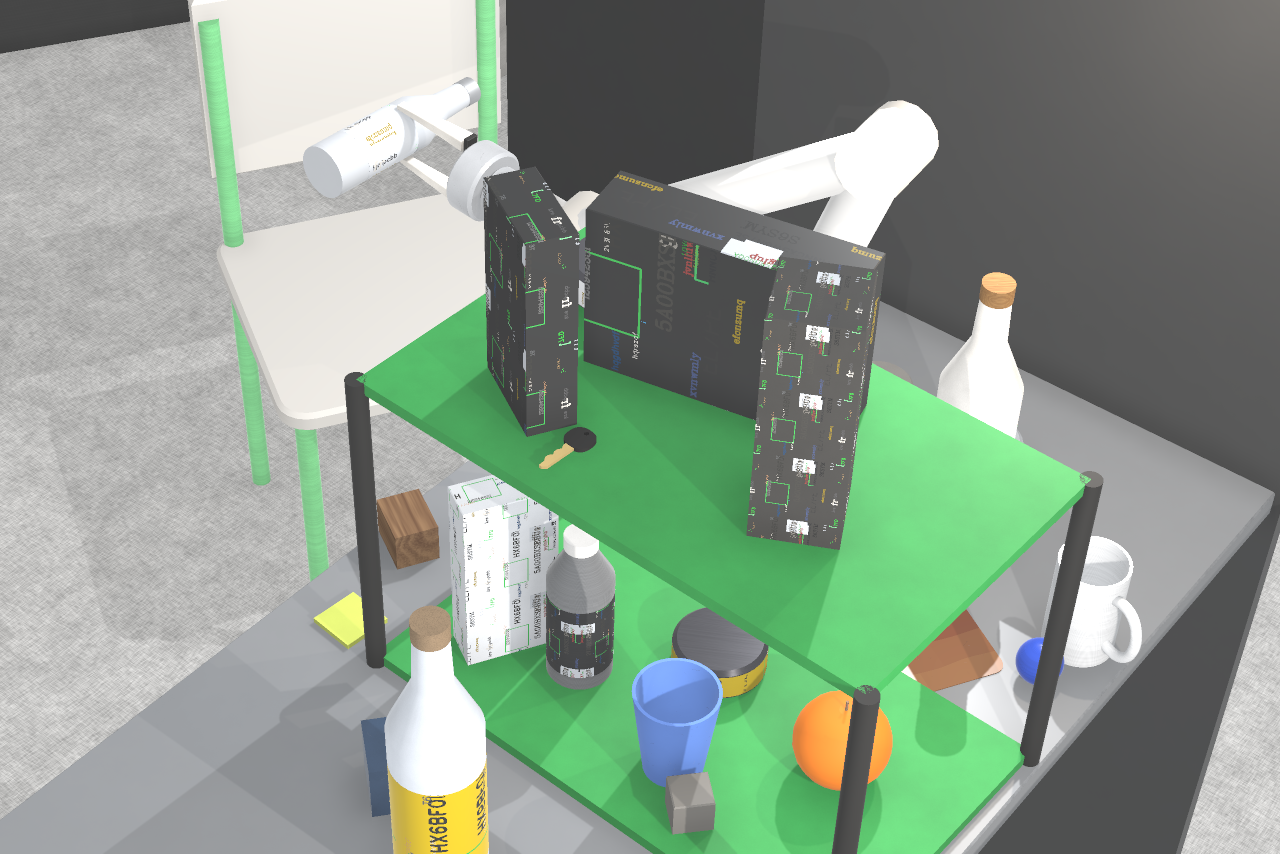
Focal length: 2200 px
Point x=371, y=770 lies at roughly 1.8 m from the camera.
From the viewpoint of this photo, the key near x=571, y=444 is 1.7 m away.
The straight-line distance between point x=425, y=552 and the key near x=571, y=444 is 0.4 m.
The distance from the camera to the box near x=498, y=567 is 1.9 m.
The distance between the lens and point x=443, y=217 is 3.2 m.
